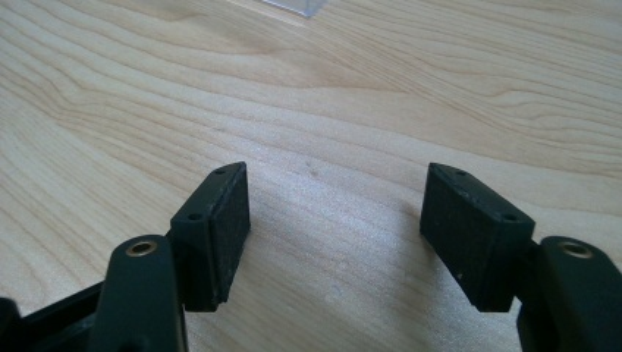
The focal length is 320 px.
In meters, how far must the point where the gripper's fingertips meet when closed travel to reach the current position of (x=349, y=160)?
0.014

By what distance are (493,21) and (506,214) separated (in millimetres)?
139

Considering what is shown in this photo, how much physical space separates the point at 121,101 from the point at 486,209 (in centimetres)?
13.9

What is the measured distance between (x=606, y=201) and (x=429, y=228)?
0.233ft

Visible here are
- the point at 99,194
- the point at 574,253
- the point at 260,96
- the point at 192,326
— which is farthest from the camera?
the point at 260,96

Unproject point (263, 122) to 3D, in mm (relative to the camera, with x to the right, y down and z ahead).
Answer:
(-18, -22, 127)

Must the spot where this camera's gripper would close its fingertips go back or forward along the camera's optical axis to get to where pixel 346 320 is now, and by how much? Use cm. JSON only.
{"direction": "back", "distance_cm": 1.8}

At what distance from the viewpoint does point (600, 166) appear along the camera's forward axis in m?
0.118

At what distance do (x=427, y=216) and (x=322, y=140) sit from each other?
1.92 inches

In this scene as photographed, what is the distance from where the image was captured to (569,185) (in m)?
0.114

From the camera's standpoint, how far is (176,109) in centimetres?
13.1

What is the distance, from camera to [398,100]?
13.3 centimetres

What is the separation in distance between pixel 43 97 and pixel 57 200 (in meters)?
0.054

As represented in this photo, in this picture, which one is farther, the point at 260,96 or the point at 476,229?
the point at 260,96

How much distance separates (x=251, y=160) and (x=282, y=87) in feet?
0.126

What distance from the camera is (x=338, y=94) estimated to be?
0.134m

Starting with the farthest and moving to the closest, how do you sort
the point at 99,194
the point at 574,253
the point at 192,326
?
the point at 99,194
the point at 192,326
the point at 574,253

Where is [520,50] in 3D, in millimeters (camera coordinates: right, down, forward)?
(101, -60, 148)

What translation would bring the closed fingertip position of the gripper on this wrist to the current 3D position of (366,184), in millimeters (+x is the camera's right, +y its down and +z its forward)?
(12, -1, 4)

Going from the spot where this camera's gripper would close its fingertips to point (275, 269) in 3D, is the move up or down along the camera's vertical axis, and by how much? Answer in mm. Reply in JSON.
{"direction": "down", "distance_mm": 26}

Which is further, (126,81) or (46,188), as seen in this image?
(126,81)

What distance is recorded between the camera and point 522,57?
14.6 centimetres

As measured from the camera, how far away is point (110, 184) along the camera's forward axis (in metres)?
0.114

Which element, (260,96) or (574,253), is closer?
(574,253)

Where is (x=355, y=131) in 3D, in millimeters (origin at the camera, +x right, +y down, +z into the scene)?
(19, -18, 125)

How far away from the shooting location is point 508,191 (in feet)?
0.369

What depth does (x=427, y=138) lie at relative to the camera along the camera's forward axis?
0.123 metres
